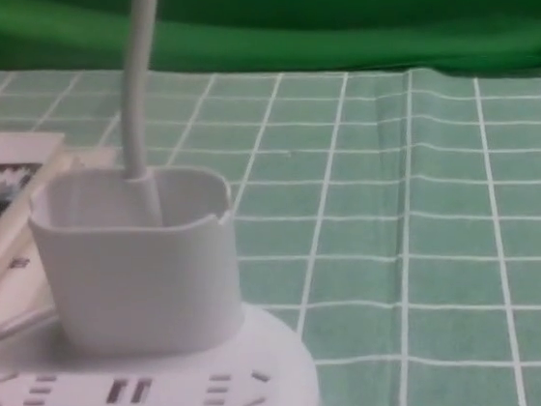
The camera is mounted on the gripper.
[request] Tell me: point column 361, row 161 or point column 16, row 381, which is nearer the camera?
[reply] Point column 16, row 381.
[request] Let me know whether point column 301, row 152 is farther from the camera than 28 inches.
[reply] No.
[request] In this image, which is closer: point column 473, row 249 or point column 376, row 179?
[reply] Point column 473, row 249.
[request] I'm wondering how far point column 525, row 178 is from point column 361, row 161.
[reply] Approximately 3.9 inches.
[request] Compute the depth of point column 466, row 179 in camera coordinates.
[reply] Approximately 19.8 inches.
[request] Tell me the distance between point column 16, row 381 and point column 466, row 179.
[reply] Approximately 10.8 inches.
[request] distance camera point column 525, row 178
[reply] Approximately 19.7 inches.
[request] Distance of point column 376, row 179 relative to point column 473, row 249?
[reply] Approximately 3.6 inches.
